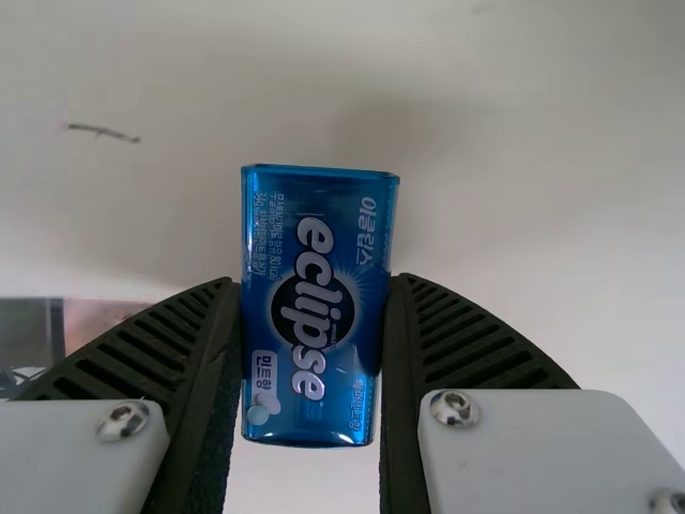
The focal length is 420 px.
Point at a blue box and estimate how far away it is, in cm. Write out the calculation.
Position in the image: (317, 224)
Endpoints: (303, 446), (321, 168)
Size in the image = sqrt((321 - 303)^2 + (446 - 168)^2) = 279 px
True size ≈ 7.6 cm
Distance from the camera = focal length * true size / size in the image = 420 * 7.6 / 279 = 11.4 cm
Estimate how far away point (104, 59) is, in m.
0.128
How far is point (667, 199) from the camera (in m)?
0.161
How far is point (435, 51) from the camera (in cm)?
14.1
